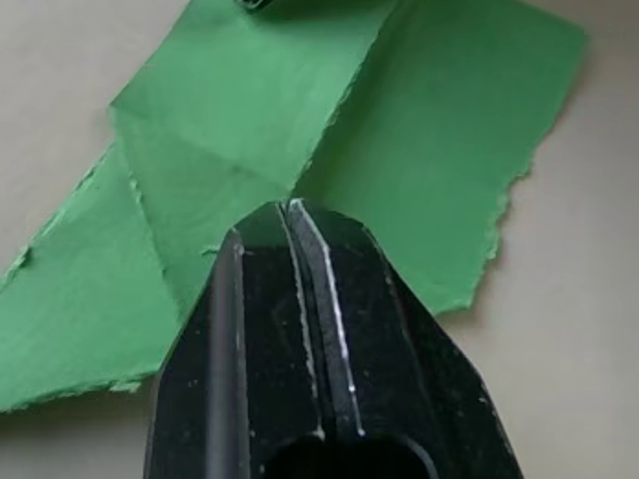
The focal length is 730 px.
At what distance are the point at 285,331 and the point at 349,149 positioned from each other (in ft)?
0.258

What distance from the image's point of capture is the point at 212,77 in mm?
140

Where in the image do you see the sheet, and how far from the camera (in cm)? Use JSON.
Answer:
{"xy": [434, 145], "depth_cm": 14.8}

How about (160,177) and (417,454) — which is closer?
(417,454)

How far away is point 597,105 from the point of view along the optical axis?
16.6 centimetres

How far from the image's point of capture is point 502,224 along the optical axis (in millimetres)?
145

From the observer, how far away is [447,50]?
15.9 cm

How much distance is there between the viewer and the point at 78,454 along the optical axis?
103 mm

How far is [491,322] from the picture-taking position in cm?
13.6

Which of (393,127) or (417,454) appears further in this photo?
(393,127)

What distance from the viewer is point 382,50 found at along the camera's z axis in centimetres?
15.3

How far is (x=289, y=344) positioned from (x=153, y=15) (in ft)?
0.331

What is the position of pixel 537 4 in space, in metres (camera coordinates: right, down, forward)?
(0.051, -0.055, 0.172)

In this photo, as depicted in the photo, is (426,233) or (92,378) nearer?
(92,378)

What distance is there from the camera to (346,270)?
7.2 cm

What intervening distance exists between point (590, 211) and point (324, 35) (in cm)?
6.5

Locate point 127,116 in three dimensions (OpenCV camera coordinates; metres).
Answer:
(-0.036, -0.023, 0.131)

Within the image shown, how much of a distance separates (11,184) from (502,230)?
0.092 meters
